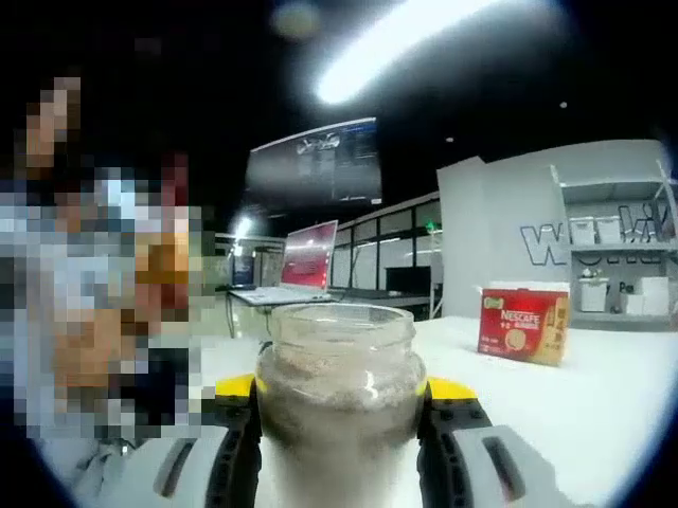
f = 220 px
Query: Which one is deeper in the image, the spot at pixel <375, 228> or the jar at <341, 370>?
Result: the spot at pixel <375, 228>
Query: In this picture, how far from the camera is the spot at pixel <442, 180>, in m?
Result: about 2.640 meters
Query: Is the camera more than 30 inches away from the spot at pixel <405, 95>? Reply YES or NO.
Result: YES
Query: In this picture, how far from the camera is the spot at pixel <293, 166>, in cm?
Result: about 78.3 centimeters
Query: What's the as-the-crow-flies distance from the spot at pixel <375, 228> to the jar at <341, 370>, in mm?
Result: about 4663 millimeters
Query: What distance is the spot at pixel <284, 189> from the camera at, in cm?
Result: about 79.9 centimeters
